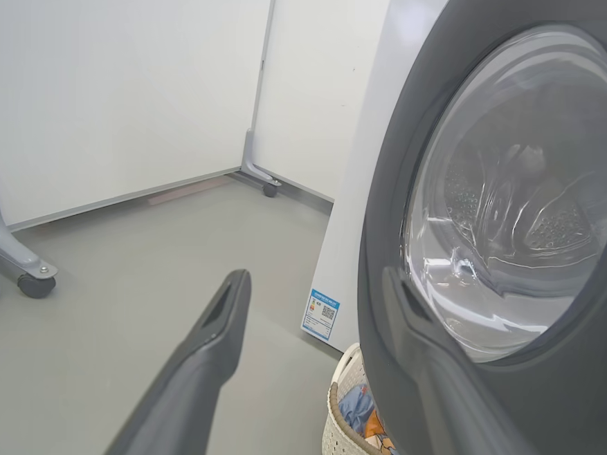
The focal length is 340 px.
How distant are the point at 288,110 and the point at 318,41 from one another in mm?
195

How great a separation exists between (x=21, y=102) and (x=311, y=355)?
26.87 inches

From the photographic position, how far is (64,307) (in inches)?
23.40

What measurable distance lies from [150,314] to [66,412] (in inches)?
7.63

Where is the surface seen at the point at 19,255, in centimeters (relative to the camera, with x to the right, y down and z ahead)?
(-50.0, 4.9, 60.5)

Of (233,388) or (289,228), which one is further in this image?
(289,228)

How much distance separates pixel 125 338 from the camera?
574 millimetres

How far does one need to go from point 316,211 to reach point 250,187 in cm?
24.4

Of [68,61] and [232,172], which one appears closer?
[68,61]

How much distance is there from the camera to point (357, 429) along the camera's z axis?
484mm

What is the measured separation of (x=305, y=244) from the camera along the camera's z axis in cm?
95.9

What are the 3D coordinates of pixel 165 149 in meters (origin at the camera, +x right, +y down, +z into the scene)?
(-0.347, -0.198, 0.869)

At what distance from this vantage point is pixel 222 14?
2.598ft

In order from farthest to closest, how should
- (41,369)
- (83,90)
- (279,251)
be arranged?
(279,251), (83,90), (41,369)

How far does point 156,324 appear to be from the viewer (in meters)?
0.612

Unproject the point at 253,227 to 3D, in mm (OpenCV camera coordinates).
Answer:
(-136, -1, 961)

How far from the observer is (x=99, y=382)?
502 millimetres

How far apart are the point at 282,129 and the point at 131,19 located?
449mm

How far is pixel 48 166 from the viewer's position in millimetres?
678

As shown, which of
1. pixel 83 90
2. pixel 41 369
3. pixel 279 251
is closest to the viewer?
pixel 41 369

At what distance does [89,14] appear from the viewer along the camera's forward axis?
0.595 m

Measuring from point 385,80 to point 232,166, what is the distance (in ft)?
2.371

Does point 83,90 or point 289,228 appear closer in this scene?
point 83,90
